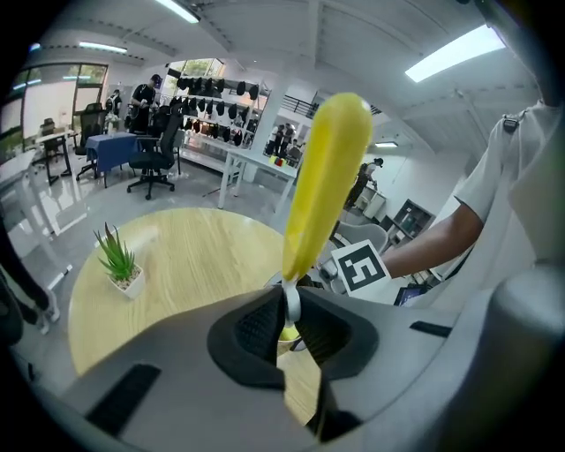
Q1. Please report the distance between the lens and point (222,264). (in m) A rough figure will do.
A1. 0.29

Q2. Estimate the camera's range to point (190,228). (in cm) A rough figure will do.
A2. 33

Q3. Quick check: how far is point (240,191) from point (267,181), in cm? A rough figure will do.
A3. 113

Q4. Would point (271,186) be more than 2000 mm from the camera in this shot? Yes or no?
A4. yes

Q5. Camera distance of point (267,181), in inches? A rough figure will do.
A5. 131

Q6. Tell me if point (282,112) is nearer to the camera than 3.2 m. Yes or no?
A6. no

